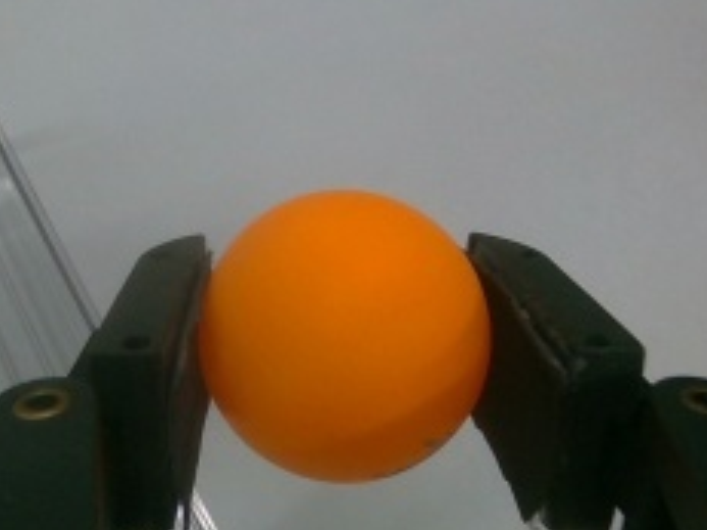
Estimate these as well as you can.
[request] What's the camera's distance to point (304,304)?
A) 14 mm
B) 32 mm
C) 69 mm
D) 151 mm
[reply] C) 69 mm
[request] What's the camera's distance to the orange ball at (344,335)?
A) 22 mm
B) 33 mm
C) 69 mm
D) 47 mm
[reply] C) 69 mm
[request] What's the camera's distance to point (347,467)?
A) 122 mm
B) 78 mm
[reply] B) 78 mm
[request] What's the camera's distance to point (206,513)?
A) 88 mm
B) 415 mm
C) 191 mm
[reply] C) 191 mm
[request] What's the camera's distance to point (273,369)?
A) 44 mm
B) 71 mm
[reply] B) 71 mm
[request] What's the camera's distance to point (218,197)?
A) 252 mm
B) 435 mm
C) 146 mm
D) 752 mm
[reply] A) 252 mm
